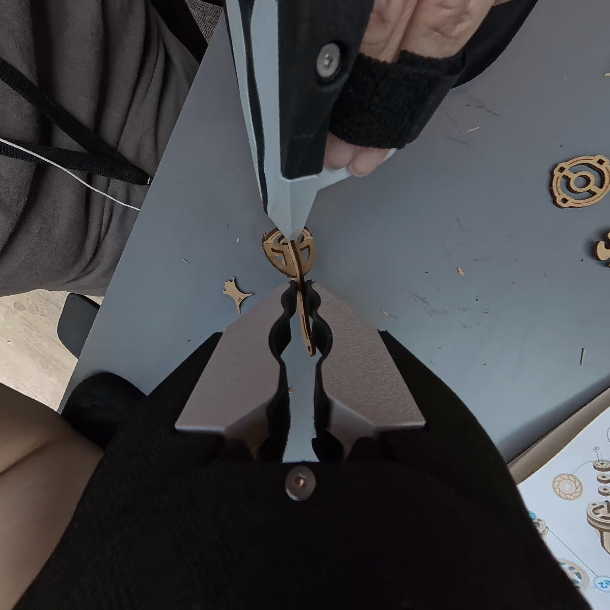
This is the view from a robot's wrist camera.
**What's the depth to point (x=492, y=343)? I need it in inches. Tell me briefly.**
Roughly 6.6 inches from the viewpoint.

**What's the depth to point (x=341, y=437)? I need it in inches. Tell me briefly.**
Roughly 2.8 inches from the viewpoint.

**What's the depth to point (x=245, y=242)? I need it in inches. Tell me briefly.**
Roughly 8.2 inches from the viewpoint.

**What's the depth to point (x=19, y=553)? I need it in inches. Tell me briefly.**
Roughly 6.3 inches from the viewpoint.

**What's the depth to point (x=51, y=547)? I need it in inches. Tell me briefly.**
Roughly 6.6 inches from the viewpoint.

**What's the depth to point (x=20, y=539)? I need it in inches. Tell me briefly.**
Roughly 6.4 inches from the viewpoint.

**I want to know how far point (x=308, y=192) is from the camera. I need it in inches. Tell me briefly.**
I'd estimate 3.9 inches.

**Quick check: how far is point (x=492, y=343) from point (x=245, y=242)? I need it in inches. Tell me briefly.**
My estimate is 7.6 inches.

